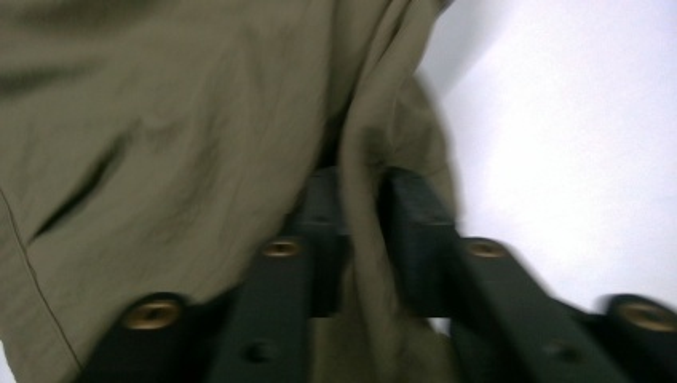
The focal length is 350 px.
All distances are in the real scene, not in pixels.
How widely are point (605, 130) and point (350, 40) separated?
0.113m

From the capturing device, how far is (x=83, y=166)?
0.158m

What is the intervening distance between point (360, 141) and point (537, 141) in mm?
84

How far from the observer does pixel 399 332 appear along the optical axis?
0.283 ft

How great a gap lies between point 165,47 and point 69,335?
137mm

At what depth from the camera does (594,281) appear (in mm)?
120

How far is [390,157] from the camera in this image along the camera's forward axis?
117 mm

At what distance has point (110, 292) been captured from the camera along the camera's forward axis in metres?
0.130

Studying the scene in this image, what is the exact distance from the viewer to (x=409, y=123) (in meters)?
0.121

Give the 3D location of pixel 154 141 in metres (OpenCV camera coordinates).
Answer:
(-0.085, -0.023, 0.160)

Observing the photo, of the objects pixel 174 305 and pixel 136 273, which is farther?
pixel 136 273

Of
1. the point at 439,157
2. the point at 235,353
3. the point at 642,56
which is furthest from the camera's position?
the point at 642,56

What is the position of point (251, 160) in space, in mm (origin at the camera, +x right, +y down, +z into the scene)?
(-36, -13, 144)

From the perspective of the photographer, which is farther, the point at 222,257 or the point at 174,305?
the point at 222,257

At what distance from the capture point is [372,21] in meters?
0.137

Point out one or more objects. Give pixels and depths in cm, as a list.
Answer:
- cloth (174,144): 15.6 cm

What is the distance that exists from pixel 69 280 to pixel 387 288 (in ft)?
0.407

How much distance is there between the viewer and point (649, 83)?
0.494 ft
